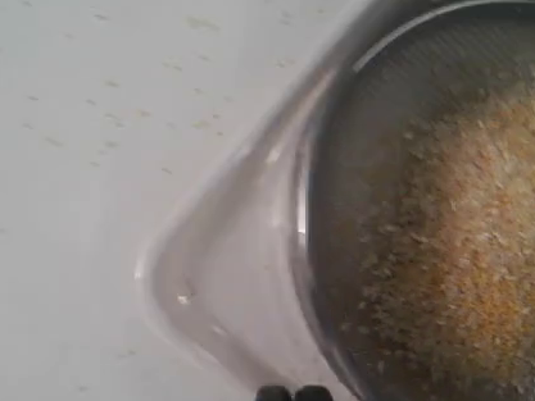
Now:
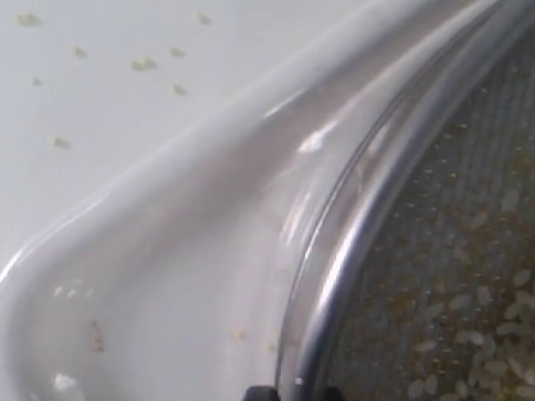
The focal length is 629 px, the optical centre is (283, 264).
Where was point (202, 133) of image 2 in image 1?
[220, 163]
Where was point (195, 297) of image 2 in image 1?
[235, 250]
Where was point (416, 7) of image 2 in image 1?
[308, 81]
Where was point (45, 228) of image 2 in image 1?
[152, 228]
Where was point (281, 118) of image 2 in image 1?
[257, 147]
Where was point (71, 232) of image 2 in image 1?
[165, 227]
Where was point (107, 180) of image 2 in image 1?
[177, 197]
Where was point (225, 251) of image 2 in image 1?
[245, 222]
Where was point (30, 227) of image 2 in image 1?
[143, 230]
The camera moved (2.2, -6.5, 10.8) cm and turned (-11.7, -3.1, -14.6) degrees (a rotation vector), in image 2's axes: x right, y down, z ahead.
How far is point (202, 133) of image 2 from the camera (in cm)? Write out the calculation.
In image 1: (220, 163)
Lens distortion: small
Corrected for the turn = (220, 163) rotated by (11.7, 3.1, 14.6) degrees = (297, 17)
Parallax in y = 17 - 133 = -116 px
Pixels from centre = 17 - 264 = -247 px
Depth = (focal length * move down - pixels from centre * move ahead) / parallax = (629 * (-6.5) - (-247) * 10.8) / (-116) = (-4088.5 - (-2667.6)) / (-116) = -1420.9 / (-116) = 12.2 cm
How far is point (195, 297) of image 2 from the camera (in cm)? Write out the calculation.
In image 1: (235, 250)
Lens distortion: small
Corrected for the turn = (235, 250) rotated by (11.7, 3.1, 14.6) degrees = (290, 113)
Parallax in y = 113 - 297 = -184 px
Pixels from centre = 113 - 264 = -151 px
Depth = (focal length * move down - pixels from centre * move ahead) / parallax = (629 * (-6.5) - (-151) * 10.8) / (-184) = (-4088.5 - (-1630.8)) / (-184) = -2457.7 / (-184) = 13.4 cm
